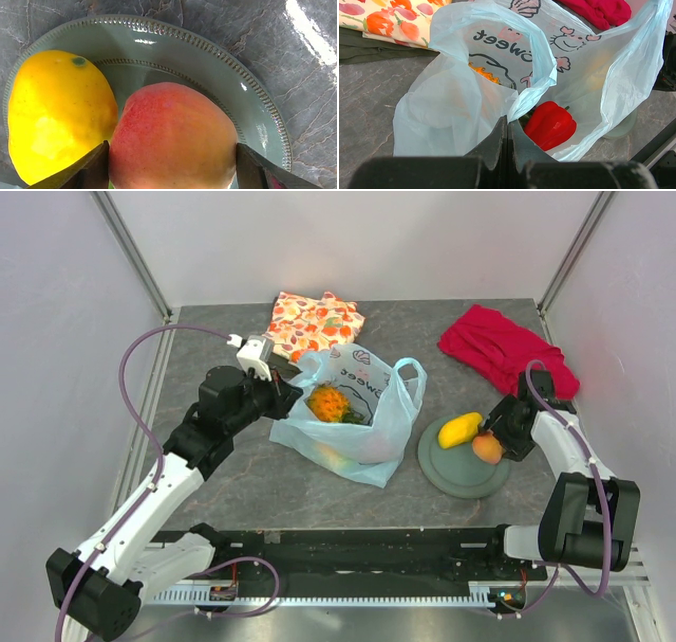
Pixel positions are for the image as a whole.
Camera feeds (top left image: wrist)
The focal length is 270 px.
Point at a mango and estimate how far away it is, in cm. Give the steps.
Location: (55, 112)
Edges: (9, 133), (106, 81)
Size in the image = √((106 - 9)² + (133 - 81)²) = 110 px
Real size ≈ 6.0 cm
Depth = focal length · real size / size in the image = 270 · 6.0 / 110 = 14.7 cm
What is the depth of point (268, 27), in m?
0.16
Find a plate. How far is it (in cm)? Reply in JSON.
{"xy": [261, 119], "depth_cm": 16.6}
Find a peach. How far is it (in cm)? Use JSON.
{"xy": [173, 143], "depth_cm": 12.4}
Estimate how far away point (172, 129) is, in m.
0.12
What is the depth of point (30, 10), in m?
0.18
